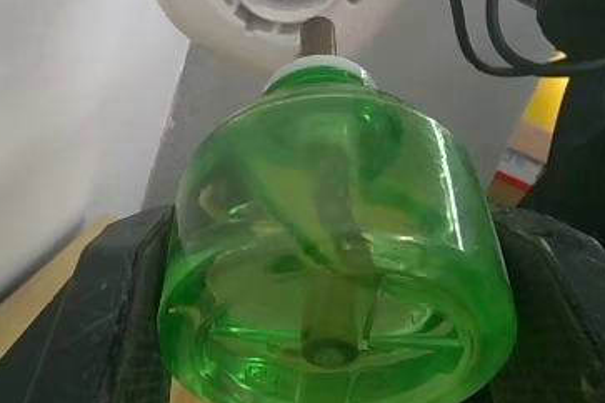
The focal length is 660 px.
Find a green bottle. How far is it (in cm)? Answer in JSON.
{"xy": [339, 290], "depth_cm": 7.1}
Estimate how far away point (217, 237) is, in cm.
7.3
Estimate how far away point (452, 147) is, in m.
0.085
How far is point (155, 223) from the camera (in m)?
0.086
